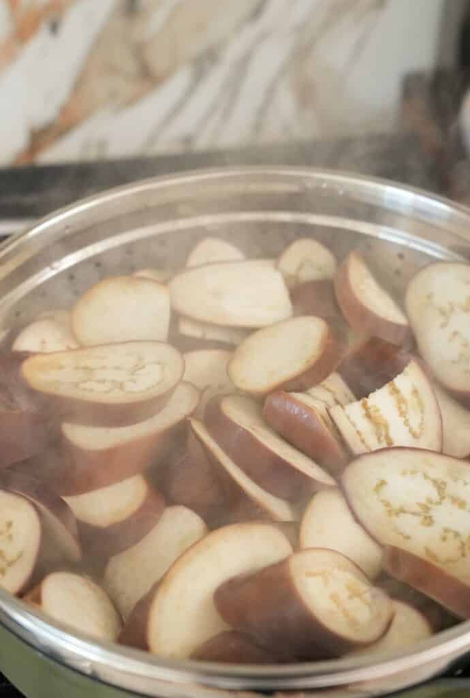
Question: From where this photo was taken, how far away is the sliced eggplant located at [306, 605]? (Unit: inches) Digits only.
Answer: 17.9

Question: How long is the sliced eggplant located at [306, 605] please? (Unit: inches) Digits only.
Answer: 2.8

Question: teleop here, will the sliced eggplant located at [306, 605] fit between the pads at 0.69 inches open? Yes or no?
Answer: no

